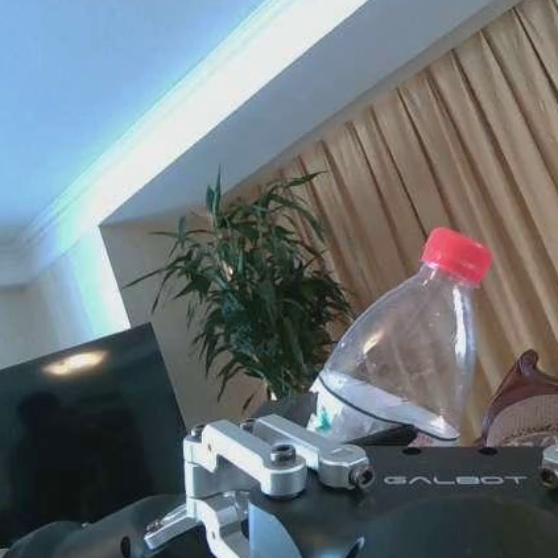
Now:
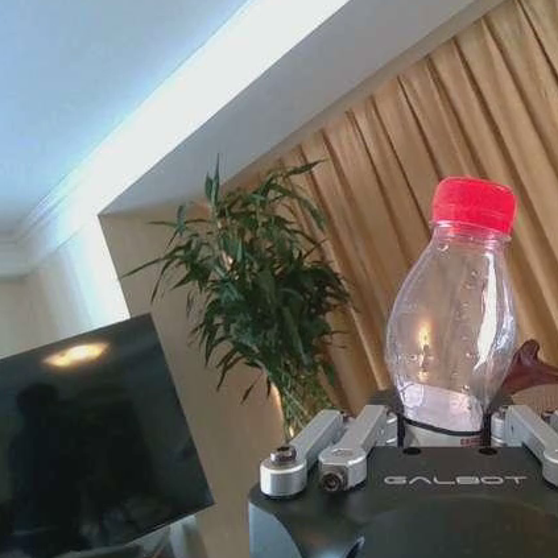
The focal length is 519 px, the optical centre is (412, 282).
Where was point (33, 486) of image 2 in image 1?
[32, 496]
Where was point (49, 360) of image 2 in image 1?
[49, 370]
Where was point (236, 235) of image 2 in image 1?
[237, 245]
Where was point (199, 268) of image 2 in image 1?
[200, 278]
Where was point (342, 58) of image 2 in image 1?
[343, 71]
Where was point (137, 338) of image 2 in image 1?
[137, 347]
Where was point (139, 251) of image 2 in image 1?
[140, 261]
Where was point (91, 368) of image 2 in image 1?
[91, 377]
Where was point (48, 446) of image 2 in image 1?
[47, 456]
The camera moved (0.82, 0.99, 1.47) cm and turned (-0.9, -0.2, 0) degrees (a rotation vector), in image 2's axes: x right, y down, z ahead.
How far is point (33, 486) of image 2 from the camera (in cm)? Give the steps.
Match in image 1: (32, 496)
Lens distortion: small
Corrected for the turn = (32, 496) rotated by (0.9, 0.2, 0) degrees = (37, 486)
Shift in x = 37 - 33 = 4 px, too small to triangulate
Depth by eye ≈ 209.1 cm
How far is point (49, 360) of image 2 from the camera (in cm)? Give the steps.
Match in image 1: (49, 370)
Lens distortion: small
Corrected for the turn = (49, 370) rotated by (0.9, 0.2, 0) degrees = (53, 361)
Shift in x = 53 - 49 = 4 px, too small to triangulate
Depth by eye ≈ 222.4 cm
